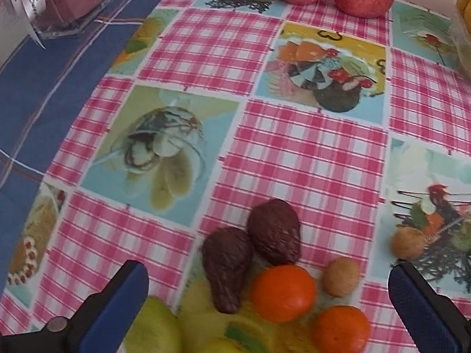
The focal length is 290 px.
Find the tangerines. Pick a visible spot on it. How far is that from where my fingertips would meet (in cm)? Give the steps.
Where the fingertips would meet: at (265, 253), depth ~ 13.1 cm
Tangerines: at (283, 292), depth ~ 15.6 cm
Ahead = object depth - fingertip depth = 15.6 - 13.1 = 2.5 cm
Right of the fingertips ~ 1.0 cm
Down from the fingertips ~ 3.1 cm
Straight-line distance = sqrt(ahead**2 + right**2 + down**2) = sqrt(2.5**2 + 1.0**2 + 3.1**2) = 4.1 cm
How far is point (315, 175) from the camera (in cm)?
21.9
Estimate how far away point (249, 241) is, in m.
0.175
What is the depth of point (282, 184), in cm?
21.7
